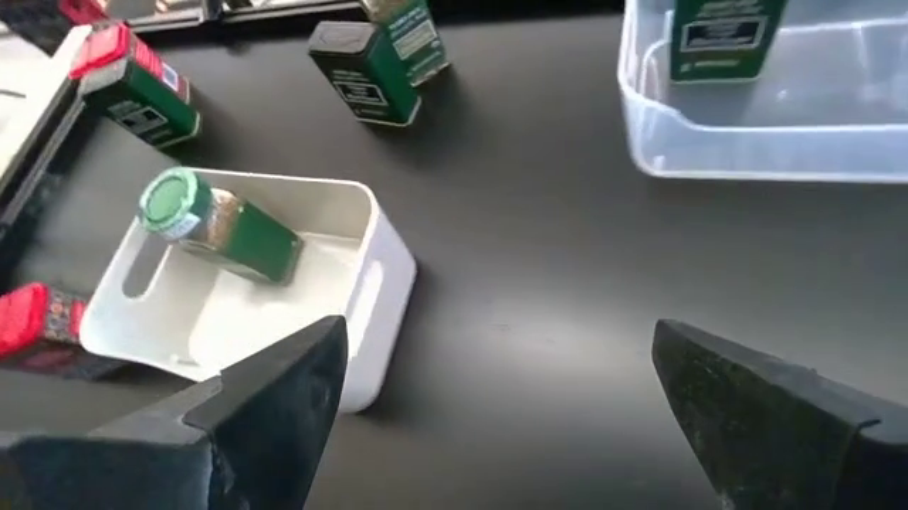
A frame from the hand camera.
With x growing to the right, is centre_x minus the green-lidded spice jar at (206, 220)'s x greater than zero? Yes.
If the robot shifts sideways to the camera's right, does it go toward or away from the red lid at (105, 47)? Away from.
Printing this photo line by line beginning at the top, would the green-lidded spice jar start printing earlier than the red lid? No.
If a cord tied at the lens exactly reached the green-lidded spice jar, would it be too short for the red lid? Yes.
